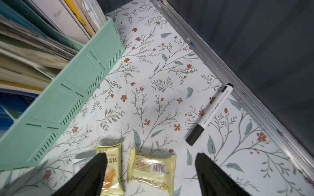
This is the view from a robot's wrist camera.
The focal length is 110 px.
Is the separation between the mint-green file organizer near (x=68, y=95) and the tool tip below 11 centimetres? True or false?
Answer: false
Find the offset of the yellow packet near (x=151, y=166) from the fingertip point, expressed in the gripper frame.
Answer: left by 0.2 centimetres, down by 11.4 centimetres and forward by 6.5 centimetres
Which direction and how far sideways to align the fingertips with the black-capped marker near (x=210, y=115)?
Answer: right by 11.0 centimetres
How much reach is still needed along the approach axis to get level with the black-capped marker near (x=210, y=115)?
Answer: 11.0 centimetres
